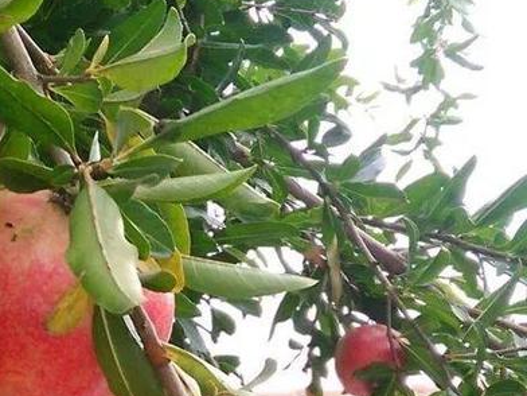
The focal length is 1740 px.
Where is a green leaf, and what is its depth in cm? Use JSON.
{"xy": [257, 104], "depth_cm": 59.8}
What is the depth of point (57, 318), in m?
0.58
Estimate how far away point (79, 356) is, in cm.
60.6
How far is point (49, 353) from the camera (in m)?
0.60
